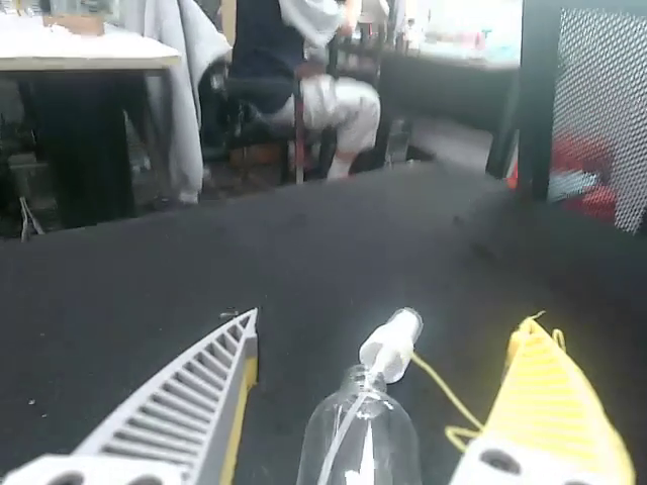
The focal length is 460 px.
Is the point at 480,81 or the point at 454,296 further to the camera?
the point at 480,81

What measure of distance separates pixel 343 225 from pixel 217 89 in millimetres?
1202

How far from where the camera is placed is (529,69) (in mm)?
426

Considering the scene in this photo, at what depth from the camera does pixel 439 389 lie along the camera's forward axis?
0.773 feet

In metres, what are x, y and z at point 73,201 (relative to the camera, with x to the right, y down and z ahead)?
(-0.655, -0.100, 1.271)

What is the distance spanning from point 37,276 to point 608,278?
39.9 centimetres

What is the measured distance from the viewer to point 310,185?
0.46 m

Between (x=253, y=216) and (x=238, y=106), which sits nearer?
(x=253, y=216)

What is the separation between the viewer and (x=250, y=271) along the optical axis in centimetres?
31.4

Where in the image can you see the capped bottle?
(360, 444)

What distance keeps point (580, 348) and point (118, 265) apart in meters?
0.29

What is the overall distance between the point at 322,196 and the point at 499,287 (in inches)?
7.09

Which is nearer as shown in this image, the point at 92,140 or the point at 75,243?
the point at 75,243

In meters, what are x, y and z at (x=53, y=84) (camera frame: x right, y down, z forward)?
(-0.615, -0.366, 1.099)

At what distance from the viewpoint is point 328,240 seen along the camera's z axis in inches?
14.19

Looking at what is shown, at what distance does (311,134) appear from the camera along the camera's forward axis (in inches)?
61.72

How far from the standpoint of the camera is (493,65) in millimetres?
1634

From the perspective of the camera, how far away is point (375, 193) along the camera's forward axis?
453 millimetres
